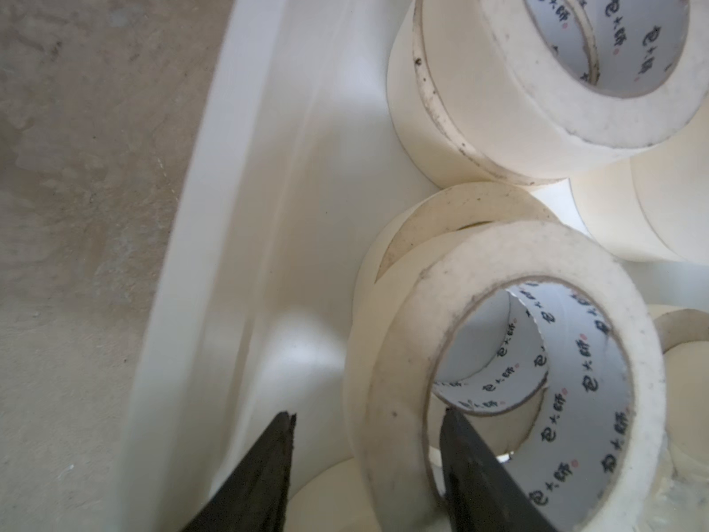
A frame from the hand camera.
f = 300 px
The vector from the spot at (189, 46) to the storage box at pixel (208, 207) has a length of 0.129m.
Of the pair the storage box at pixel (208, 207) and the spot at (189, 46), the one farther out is the spot at (189, 46).
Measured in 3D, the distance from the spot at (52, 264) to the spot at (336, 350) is 0.126m.
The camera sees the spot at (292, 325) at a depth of 0.146m.
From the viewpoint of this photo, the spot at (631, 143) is 0.102m away.
